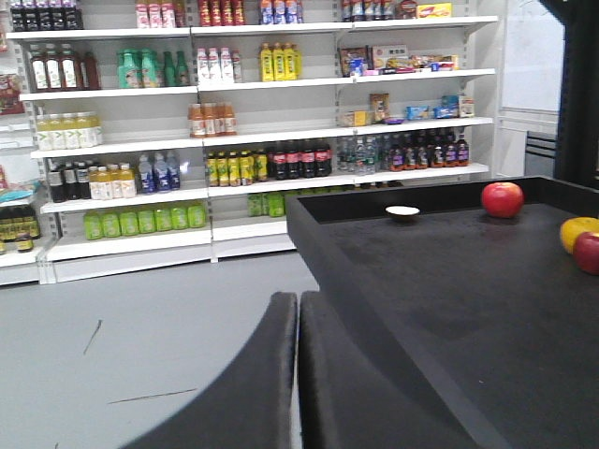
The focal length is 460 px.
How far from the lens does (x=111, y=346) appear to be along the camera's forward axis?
1941mm

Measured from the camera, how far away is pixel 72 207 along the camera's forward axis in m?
2.601

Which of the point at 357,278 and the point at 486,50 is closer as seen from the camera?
the point at 357,278

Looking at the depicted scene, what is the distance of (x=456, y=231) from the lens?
107.9 centimetres

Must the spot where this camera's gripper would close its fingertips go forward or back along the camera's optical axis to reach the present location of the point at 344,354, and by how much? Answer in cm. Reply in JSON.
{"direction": "back", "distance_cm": 3.5}

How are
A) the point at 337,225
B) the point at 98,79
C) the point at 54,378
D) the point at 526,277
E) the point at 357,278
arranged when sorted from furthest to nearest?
the point at 98,79, the point at 54,378, the point at 337,225, the point at 526,277, the point at 357,278

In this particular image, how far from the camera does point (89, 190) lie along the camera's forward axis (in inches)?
105.52

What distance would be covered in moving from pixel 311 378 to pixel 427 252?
36.10 inches

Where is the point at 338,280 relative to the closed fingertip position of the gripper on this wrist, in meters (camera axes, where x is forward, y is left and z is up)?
(0.645, -0.069, -0.086)

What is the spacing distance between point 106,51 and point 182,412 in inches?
117.72

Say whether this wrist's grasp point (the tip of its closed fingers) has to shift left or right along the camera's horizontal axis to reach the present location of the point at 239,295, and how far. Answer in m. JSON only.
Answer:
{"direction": "left", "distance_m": 0.291}

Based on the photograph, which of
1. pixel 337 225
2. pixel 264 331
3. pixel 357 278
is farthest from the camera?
pixel 337 225

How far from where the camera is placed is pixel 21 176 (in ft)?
9.185

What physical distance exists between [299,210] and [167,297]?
1510 mm

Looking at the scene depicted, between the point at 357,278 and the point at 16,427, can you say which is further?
the point at 16,427

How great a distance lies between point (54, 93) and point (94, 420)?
5.559 ft

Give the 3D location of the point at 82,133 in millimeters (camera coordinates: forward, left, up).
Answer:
(2529, 1155, 419)

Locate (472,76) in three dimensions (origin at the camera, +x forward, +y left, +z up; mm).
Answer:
(2977, -1124, 861)

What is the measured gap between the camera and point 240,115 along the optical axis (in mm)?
2946

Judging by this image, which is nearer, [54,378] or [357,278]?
[357,278]

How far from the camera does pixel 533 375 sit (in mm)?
568

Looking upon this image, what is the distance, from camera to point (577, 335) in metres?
0.646

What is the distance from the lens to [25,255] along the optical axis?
2.599m

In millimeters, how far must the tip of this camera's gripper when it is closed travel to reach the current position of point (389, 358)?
492

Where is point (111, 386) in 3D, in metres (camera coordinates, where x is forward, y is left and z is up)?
(1.684, 0.663, -0.636)

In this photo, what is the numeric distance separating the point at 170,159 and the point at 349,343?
2.837 metres

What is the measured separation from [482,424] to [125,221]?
2657 mm
